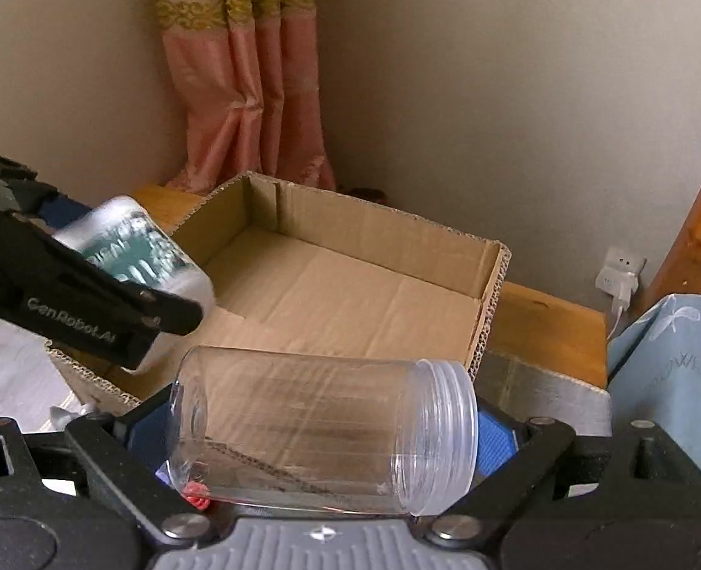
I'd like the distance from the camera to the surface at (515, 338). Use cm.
Approximately 38.5 centimeters.

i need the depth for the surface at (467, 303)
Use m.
About 0.399 meters from the camera.

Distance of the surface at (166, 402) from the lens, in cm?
Estimated at 11.4 centimeters.

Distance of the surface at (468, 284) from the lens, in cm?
It's roughly 39.8 centimeters from the lens.

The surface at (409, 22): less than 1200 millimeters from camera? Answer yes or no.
Yes.

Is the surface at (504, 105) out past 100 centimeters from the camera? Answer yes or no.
No.

